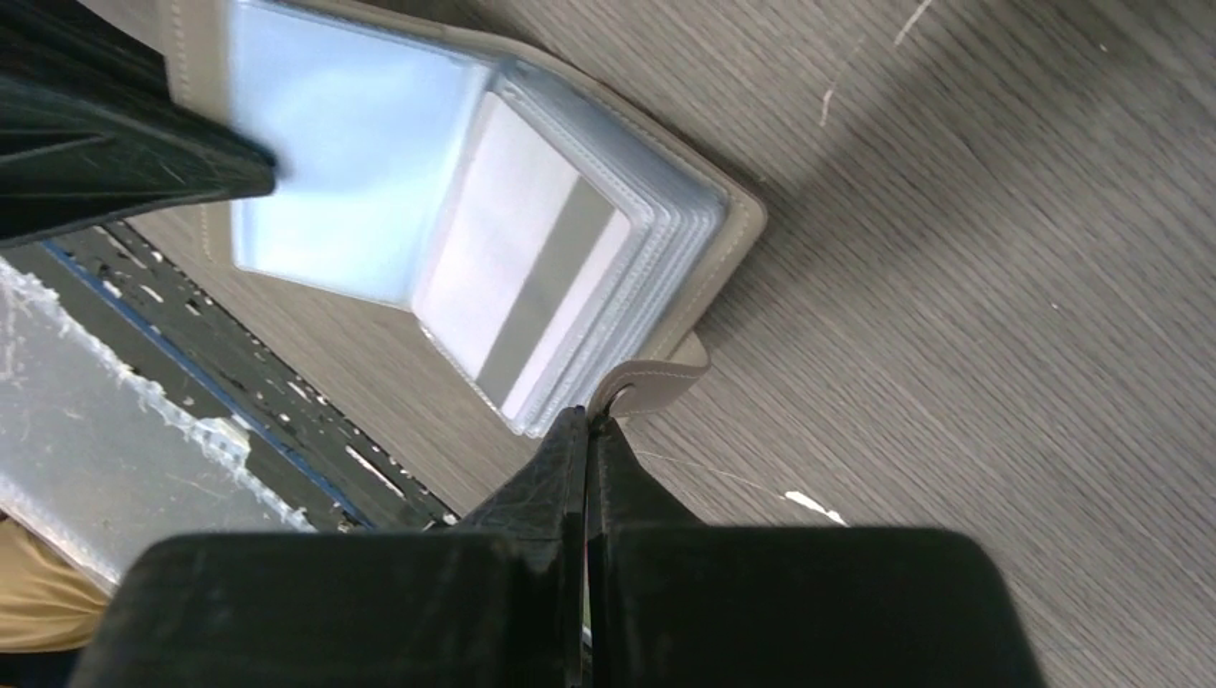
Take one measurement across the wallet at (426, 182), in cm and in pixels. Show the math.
True size: about 14.9 cm
Opposite edges: (163, 34), (695, 334)
Apparent size = sqrt((695 - 163)^2 + (334 - 34)^2) = 611 px
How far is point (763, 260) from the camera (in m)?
0.169
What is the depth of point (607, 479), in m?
0.100
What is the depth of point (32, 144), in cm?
14.1
